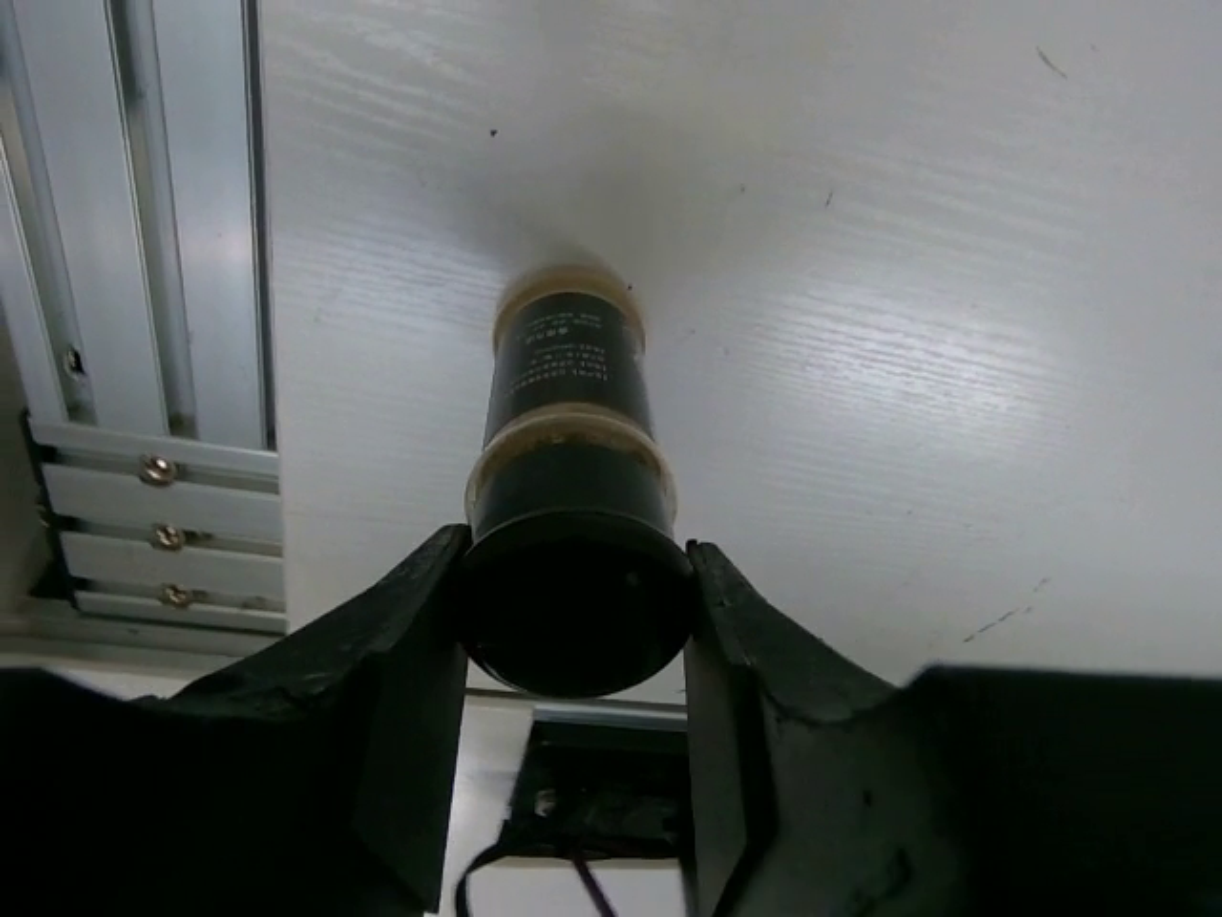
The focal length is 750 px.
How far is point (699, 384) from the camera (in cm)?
21.7
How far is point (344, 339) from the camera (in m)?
0.20
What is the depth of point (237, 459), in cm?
24.3
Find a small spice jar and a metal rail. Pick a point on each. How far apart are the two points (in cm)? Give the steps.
Small spice jar: at (568, 394), depth ≈ 14.7 cm
Metal rail: at (153, 287), depth ≈ 20.7 cm
Offset across the image ≈ 12.4 cm
Depth offset = 20.7 - 14.7 = 6.0 cm
Straight-line distance = √(offset across the image² + depth offset²) = √(12.4² + 6.0²) = 13.8 cm
